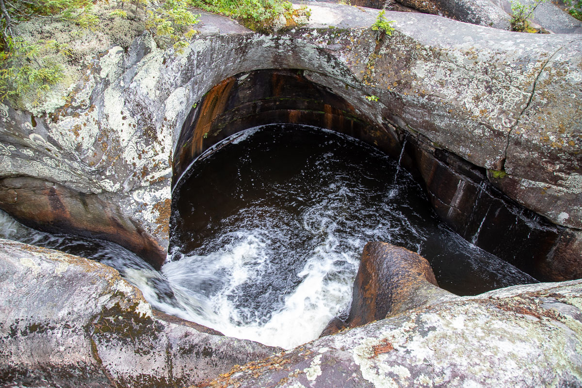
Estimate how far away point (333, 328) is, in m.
4.05
